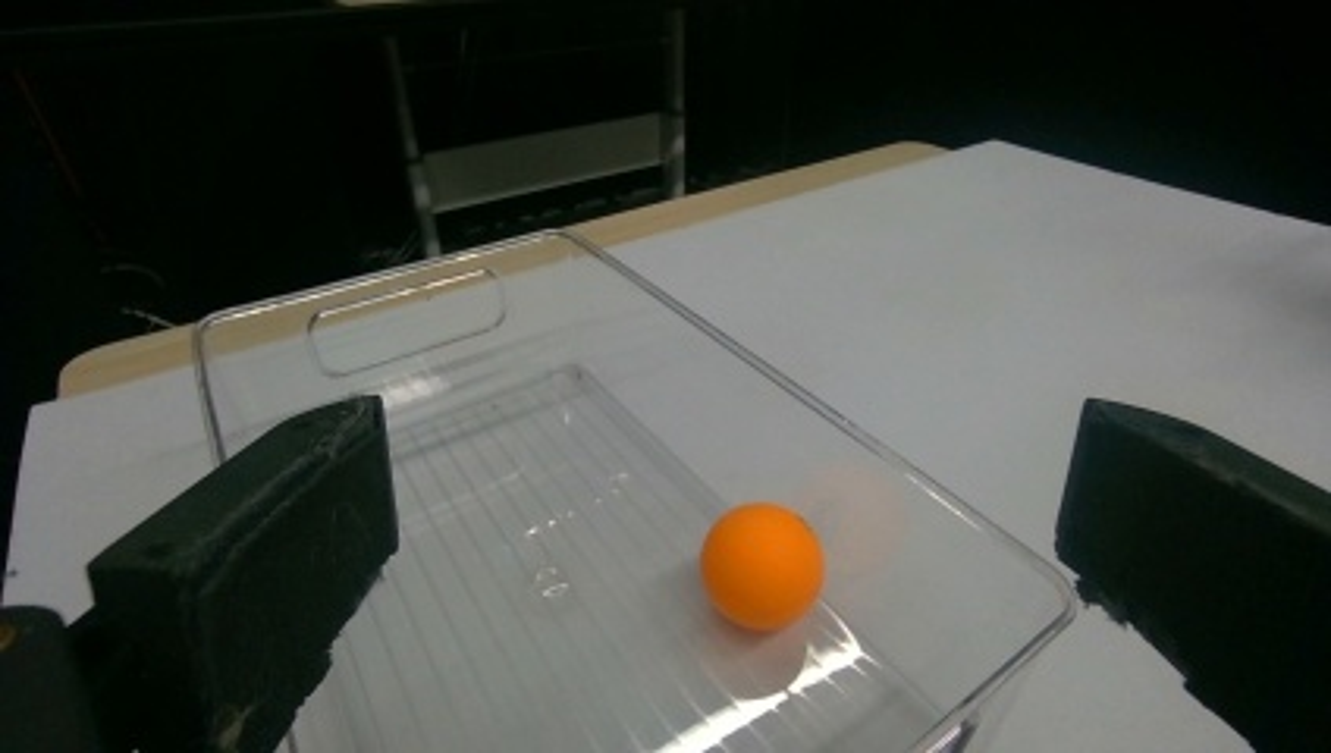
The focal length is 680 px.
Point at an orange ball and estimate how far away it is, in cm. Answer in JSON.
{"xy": [761, 560], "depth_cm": 21.2}
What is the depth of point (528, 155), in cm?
183.6
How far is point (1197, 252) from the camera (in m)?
0.496
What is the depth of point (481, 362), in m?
0.371
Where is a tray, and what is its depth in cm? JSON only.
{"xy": [594, 421], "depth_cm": 33.0}
